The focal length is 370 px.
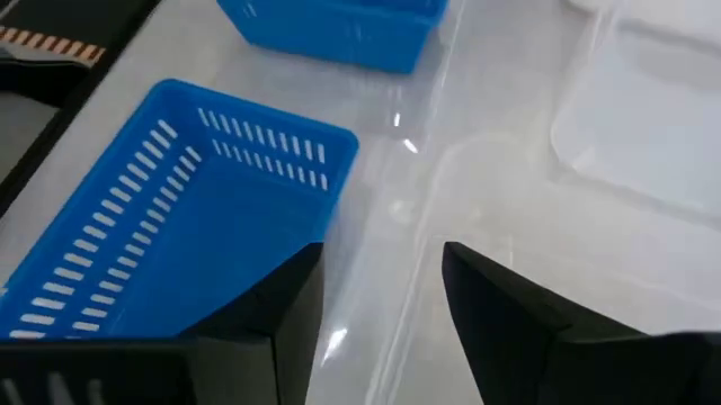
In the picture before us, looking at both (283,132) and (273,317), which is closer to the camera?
(273,317)

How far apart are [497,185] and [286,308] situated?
7.30 inches

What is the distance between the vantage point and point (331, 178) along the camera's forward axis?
208 millimetres

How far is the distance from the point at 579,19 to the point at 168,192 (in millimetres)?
312

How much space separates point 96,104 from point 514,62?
300 millimetres

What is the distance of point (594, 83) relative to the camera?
24.9cm

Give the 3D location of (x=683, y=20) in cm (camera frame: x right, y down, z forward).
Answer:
(21.2, -11.8, 23.9)

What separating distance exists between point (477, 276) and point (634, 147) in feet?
0.688

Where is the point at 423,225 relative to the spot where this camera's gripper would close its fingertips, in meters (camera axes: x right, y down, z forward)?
(0.027, -0.004, 0.105)

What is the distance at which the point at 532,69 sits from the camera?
0.840 feet

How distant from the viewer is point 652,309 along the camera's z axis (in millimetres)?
189

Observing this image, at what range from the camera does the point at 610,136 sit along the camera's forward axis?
232 millimetres

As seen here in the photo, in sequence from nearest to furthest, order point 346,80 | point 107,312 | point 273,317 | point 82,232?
1. point 273,317
2. point 82,232
3. point 107,312
4. point 346,80

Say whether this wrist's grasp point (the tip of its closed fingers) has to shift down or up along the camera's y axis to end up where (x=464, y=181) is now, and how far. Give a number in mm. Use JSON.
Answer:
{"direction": "up", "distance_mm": 30}

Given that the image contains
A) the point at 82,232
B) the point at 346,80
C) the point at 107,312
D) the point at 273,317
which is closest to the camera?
the point at 273,317

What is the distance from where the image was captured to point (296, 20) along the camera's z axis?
23.4 cm

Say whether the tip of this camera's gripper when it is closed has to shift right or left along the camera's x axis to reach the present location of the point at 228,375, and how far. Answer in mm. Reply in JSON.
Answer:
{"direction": "left", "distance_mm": 25}

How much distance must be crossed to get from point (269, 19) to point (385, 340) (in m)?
0.210

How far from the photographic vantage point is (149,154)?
197 mm

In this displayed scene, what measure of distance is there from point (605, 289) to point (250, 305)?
0.199 metres

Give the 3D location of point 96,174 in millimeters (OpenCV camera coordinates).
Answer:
(-124, -13, 173)

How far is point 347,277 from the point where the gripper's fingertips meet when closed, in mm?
99

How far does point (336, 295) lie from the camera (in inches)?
7.88

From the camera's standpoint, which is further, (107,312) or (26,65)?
(26,65)

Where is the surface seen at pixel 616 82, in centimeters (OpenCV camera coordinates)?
(17.6, -8.1, 24.8)

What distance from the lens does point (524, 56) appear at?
0.857ft
